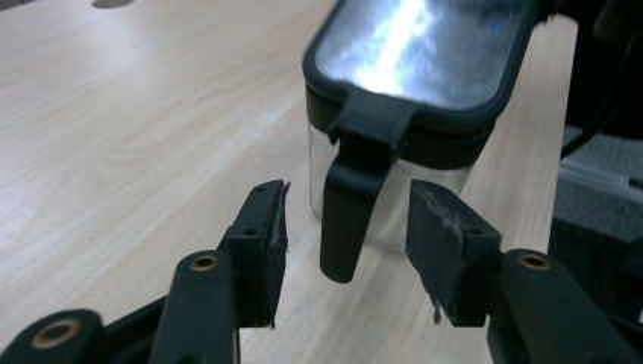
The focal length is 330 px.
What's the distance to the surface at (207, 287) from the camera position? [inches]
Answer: approximately 2.4 in
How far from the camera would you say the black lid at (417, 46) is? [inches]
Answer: approximately 4.5 in
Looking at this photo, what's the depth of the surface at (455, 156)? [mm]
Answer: approximately 114 mm
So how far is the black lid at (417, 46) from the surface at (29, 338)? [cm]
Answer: approximately 12.5 cm
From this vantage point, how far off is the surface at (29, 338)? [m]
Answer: approximately 0.051 m
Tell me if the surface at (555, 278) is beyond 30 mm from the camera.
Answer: yes
